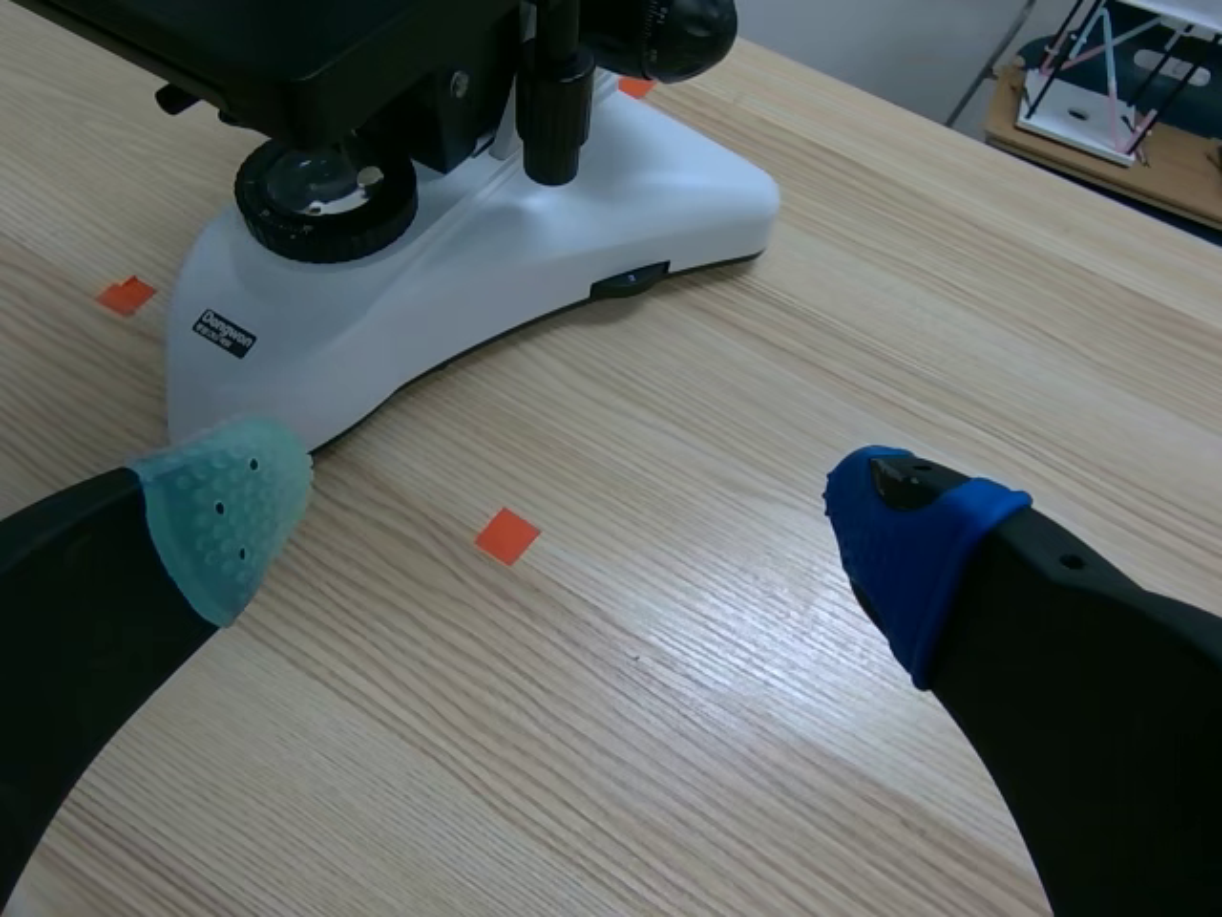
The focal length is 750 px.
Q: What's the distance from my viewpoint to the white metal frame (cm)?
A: 100.9 centimetres
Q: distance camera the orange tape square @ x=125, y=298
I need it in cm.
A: 34.1 centimetres
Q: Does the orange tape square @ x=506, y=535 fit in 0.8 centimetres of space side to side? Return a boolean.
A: false
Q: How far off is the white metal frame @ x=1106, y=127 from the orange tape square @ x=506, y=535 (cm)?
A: 110.9 centimetres
